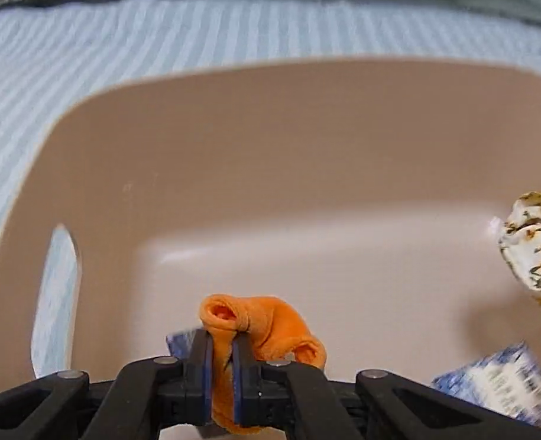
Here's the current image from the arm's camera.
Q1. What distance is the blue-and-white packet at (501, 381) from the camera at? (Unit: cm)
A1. Approximately 18.6cm

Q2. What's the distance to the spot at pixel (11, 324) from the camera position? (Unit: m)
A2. Approximately 0.121m

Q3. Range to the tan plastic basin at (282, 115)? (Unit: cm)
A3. Approximately 22.9cm

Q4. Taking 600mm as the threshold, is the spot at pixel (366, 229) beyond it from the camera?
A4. No

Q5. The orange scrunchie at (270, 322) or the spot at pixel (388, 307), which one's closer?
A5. The orange scrunchie at (270, 322)

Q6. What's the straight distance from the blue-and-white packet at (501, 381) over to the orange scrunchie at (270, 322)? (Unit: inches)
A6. Approximately 5.0in

